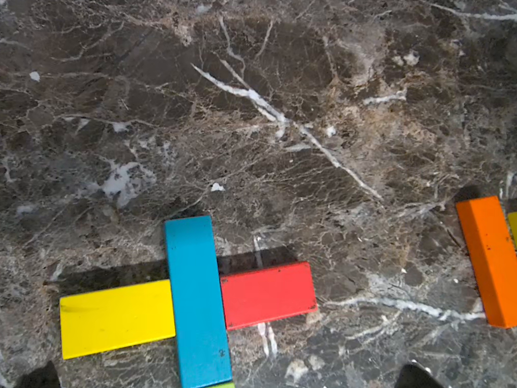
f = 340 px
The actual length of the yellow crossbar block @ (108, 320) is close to 5.9 centimeters.
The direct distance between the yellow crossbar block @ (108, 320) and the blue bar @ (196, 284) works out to 5.1 centimeters.
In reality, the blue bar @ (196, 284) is 2.8 centimeters wide.
